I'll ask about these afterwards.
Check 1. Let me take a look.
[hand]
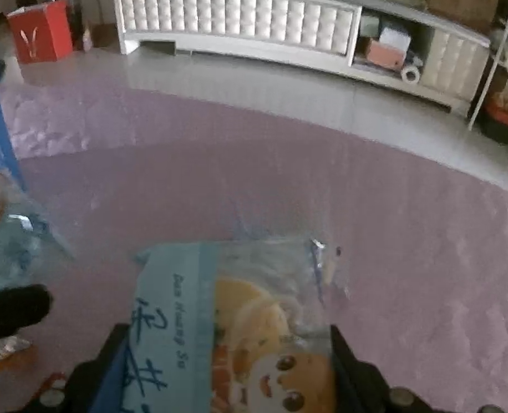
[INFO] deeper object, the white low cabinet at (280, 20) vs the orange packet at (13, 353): The white low cabinet
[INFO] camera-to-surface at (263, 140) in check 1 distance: 32.1 centimetres
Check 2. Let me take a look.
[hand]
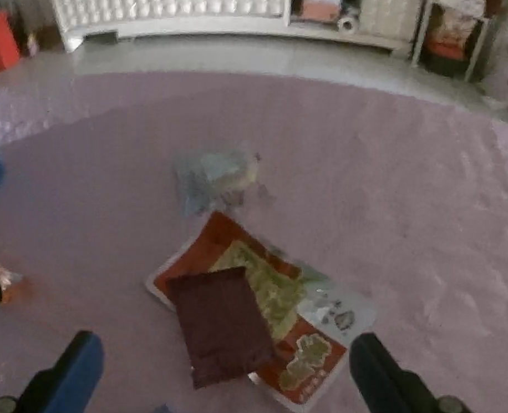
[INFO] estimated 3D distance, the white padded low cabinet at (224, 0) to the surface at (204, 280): 143.0 centimetres
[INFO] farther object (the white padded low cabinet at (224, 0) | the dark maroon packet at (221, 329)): The white padded low cabinet
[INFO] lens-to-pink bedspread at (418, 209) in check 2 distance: 27.4 centimetres
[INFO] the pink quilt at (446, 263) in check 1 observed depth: 23.5 centimetres
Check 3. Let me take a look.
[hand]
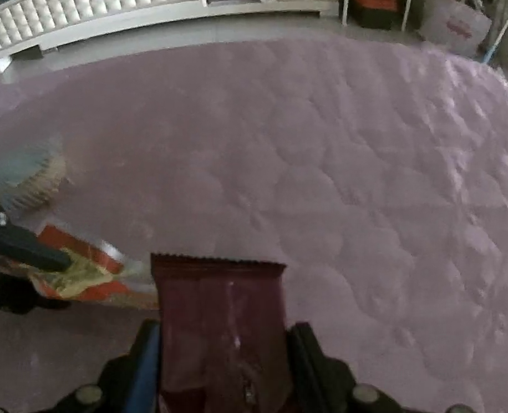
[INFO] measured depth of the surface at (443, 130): 25.6 centimetres
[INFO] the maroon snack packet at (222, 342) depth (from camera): 11.2 centimetres
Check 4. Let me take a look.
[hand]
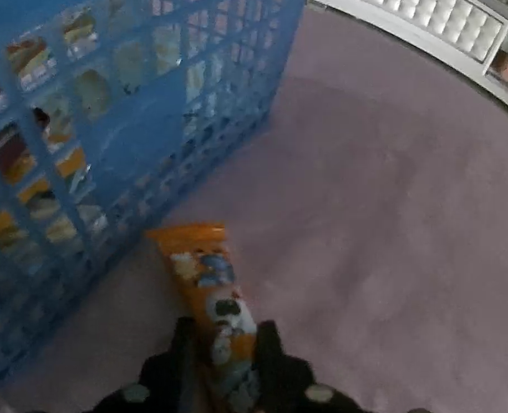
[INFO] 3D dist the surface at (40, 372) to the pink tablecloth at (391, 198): 19.3 centimetres
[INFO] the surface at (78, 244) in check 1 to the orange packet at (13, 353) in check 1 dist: 9.4 centimetres
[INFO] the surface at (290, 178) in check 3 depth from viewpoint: 22.3 centimetres
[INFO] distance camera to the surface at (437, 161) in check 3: 23.4 centimetres
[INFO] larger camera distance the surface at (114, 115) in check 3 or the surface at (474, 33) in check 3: The surface at (474, 33) in check 3
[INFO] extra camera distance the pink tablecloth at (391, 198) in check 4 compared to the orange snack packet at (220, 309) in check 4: 6.6 centimetres
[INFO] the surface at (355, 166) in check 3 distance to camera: 22.9 centimetres
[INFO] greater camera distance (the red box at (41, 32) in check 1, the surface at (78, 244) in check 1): The red box at (41, 32) in check 1
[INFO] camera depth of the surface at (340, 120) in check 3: 25.8 centimetres
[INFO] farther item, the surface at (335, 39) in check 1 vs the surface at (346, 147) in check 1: The surface at (335, 39) in check 1
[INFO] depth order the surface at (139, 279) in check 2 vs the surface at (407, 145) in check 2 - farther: The surface at (407, 145) in check 2
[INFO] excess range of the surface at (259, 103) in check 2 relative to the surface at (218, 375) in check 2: 18.2 centimetres
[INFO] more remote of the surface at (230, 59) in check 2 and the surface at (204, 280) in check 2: The surface at (230, 59) in check 2
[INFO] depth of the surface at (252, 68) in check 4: 13.5 centimetres
